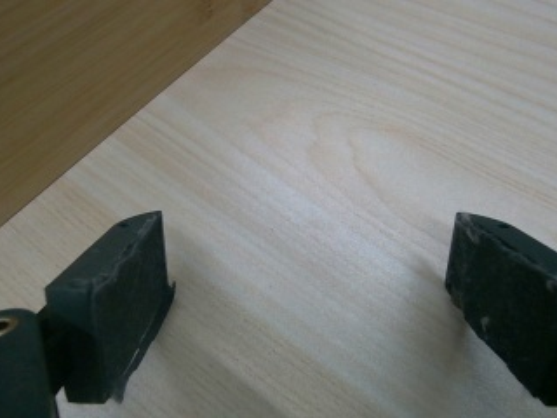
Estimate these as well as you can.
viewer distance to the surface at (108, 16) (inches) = 4
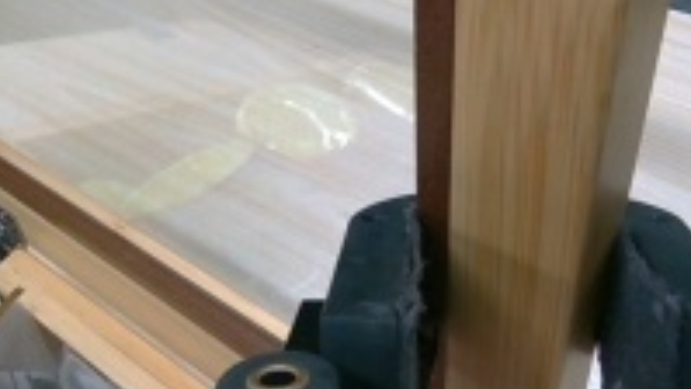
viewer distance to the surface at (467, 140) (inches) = 3
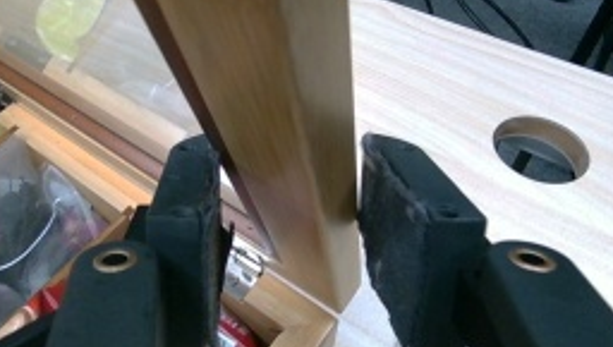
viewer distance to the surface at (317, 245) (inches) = 4
